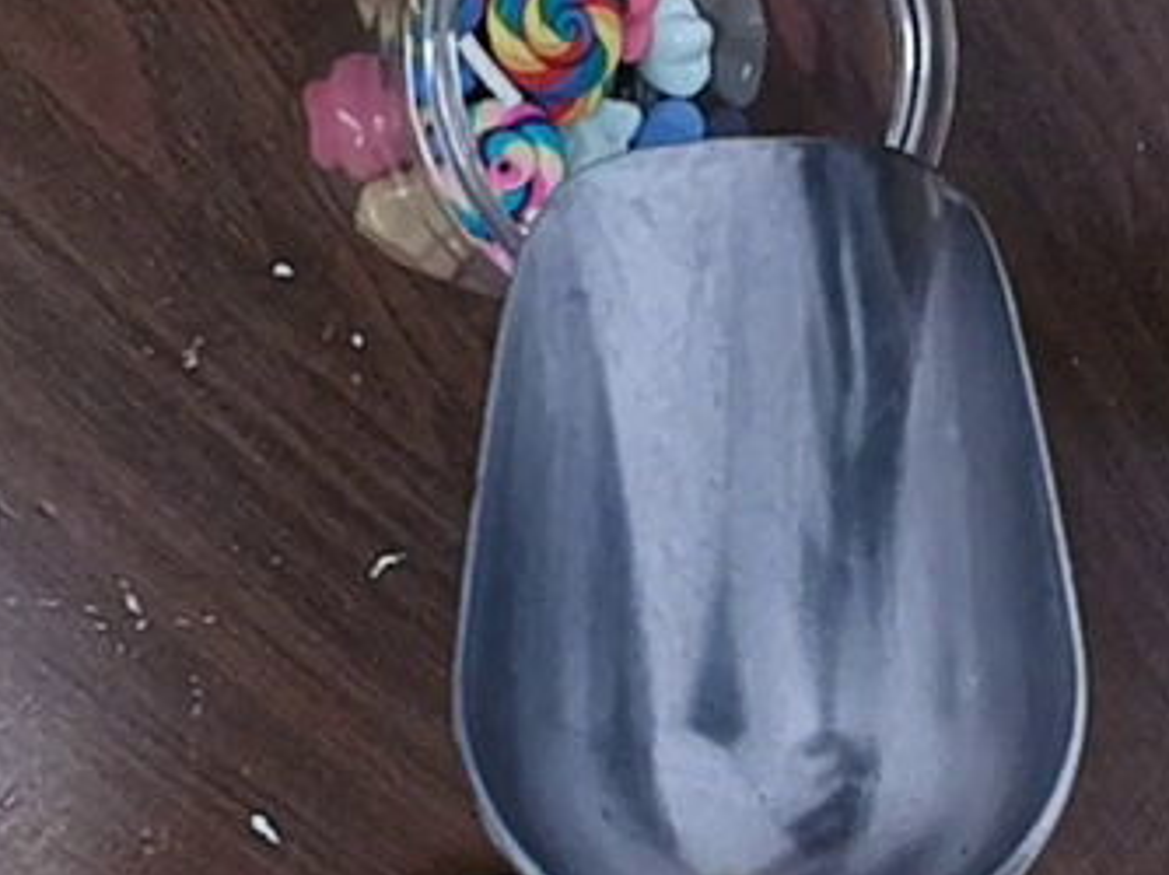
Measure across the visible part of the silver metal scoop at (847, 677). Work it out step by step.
Real size ≈ 5.5 cm
Endpoints: (464, 738), (1079, 641)
Size in pixels = √((1079 − 464)² + (738 − 641)²) = 623 px
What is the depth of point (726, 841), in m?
0.09
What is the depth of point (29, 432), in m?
0.20
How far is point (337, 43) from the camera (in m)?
0.22
